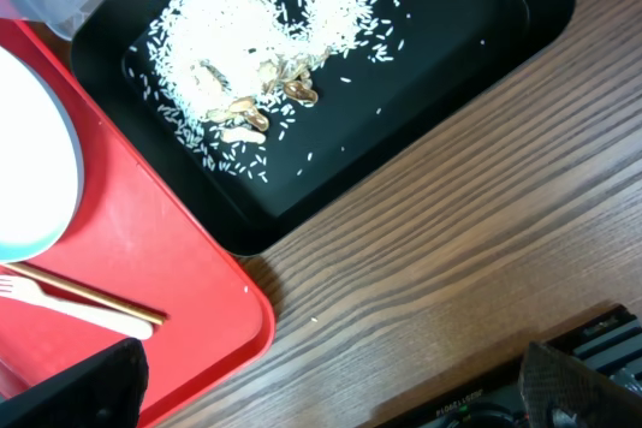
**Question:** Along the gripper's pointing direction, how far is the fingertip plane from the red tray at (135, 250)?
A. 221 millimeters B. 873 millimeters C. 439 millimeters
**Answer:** A.

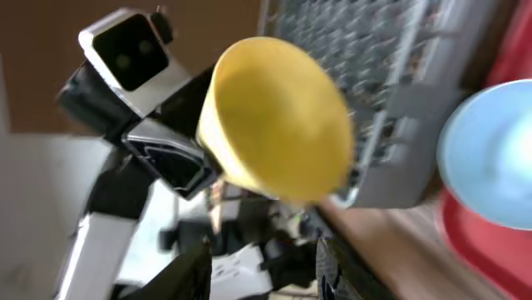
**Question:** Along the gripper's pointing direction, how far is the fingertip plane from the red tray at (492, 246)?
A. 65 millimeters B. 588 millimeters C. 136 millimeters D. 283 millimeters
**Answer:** C.

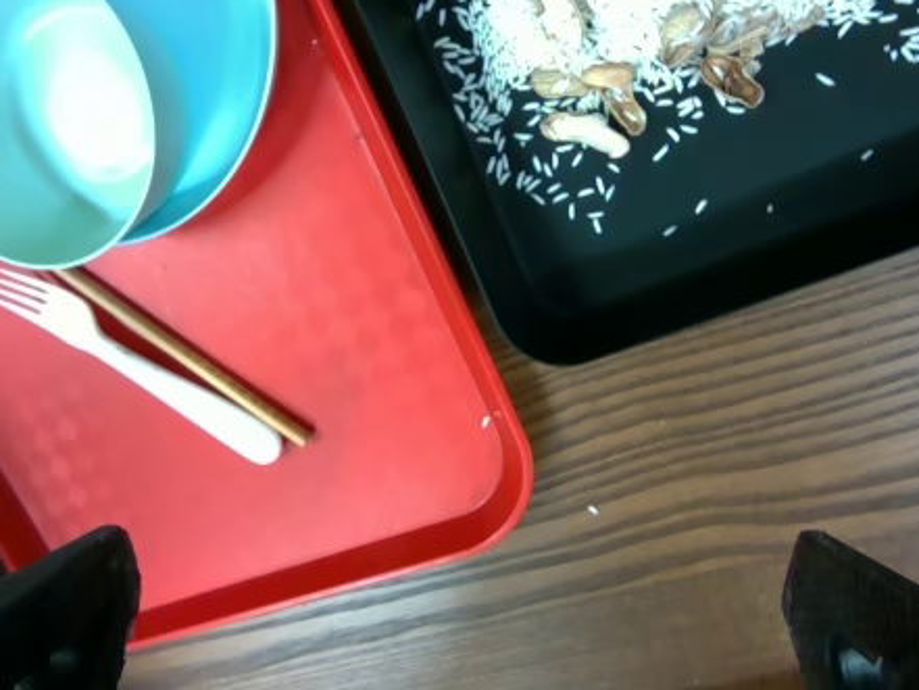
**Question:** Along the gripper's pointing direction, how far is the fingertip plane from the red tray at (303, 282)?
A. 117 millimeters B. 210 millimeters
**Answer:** B.

